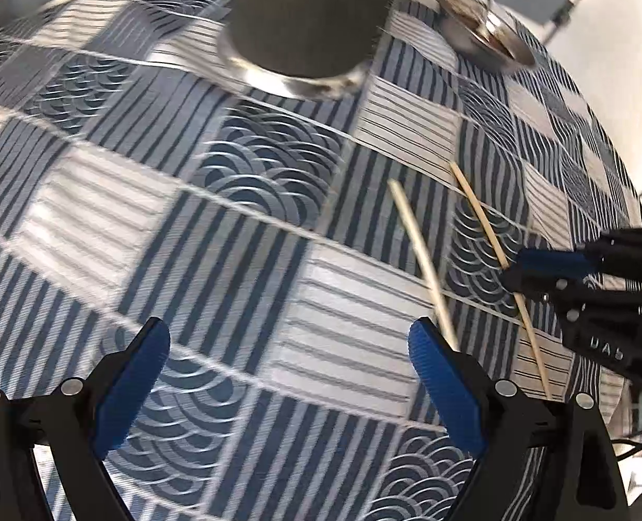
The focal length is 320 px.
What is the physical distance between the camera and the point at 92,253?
0.131 metres

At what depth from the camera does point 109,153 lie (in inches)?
5.77

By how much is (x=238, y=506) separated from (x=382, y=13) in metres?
0.278

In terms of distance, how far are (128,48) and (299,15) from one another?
0.140 m

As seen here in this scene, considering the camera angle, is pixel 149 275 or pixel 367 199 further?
pixel 367 199

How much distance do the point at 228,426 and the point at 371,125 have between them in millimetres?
197

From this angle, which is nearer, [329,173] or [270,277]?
[270,277]

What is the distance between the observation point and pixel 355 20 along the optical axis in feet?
0.475

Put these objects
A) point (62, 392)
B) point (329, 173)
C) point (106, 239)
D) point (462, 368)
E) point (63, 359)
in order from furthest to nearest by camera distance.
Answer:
point (329, 173) → point (106, 239) → point (63, 359) → point (462, 368) → point (62, 392)

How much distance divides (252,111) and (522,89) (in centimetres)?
33.9

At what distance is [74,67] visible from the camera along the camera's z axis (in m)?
0.154

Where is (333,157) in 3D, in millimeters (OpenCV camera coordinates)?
(8, -61, 184)

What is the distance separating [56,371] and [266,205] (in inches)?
5.52

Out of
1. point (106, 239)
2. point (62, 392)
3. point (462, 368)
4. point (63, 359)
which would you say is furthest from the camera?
point (106, 239)

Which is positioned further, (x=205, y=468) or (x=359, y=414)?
(x=359, y=414)

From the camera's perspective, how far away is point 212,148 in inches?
6.49

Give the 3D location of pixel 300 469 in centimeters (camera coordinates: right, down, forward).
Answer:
(-0.7, 10.0, 13.0)

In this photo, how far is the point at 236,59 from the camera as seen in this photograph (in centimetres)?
18.3

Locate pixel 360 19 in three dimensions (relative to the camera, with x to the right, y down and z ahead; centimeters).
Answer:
(2.6, -13.6, 14.5)

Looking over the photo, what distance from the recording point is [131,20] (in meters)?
0.179

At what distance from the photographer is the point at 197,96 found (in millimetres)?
172

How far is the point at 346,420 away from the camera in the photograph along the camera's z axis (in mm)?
143

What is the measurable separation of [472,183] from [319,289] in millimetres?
142
